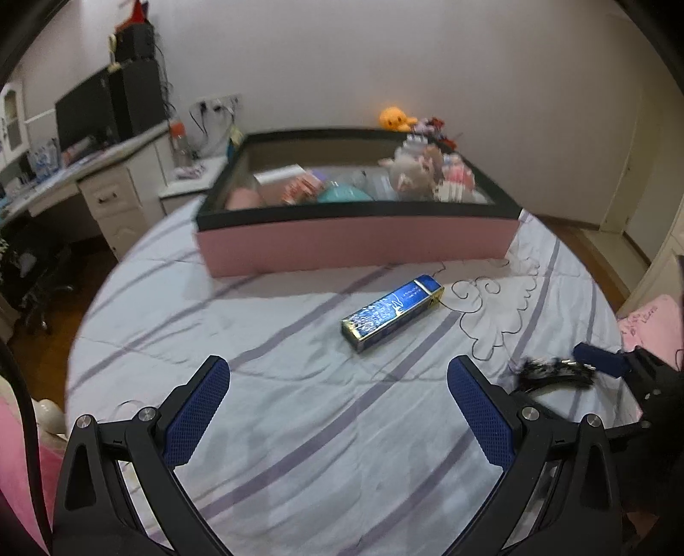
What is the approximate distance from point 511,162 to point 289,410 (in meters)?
1.852

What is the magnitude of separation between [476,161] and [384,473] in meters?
1.671

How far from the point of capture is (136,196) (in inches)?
29.31

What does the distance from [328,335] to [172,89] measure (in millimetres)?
1440

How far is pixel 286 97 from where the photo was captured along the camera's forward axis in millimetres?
1005

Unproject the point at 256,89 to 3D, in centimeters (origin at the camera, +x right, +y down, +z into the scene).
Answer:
(-37.6, -90.6, 95.1)

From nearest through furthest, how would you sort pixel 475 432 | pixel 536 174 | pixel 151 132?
pixel 475 432, pixel 151 132, pixel 536 174

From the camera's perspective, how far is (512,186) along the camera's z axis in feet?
4.683

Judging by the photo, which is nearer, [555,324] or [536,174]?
[555,324]

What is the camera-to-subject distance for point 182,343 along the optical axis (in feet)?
0.487

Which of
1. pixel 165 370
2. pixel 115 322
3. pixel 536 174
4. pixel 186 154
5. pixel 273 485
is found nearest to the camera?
pixel 273 485

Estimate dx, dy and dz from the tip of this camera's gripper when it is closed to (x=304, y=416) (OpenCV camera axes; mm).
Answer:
(-16, 35, -8)

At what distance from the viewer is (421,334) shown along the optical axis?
0.159m

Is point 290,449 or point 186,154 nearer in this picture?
point 290,449

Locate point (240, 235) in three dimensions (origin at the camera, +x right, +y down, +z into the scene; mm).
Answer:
(-65, -32, 171)

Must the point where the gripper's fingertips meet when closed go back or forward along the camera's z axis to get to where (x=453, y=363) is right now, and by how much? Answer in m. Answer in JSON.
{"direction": "back", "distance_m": 0.030}

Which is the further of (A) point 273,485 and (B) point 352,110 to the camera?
(B) point 352,110

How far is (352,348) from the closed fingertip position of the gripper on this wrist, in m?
0.025

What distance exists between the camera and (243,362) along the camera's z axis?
0.142 meters

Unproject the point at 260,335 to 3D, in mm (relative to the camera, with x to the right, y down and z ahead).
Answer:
(-47, 34, 156)

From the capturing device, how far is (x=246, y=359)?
0.473ft

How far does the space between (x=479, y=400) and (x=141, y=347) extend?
196mm

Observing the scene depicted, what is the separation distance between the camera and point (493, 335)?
0.515 feet

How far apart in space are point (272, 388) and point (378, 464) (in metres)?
0.070

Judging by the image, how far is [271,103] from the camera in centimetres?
101.6

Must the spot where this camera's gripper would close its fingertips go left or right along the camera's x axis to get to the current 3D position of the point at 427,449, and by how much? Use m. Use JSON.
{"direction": "right", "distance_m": 0.047}

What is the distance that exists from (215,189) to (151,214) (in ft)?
3.108
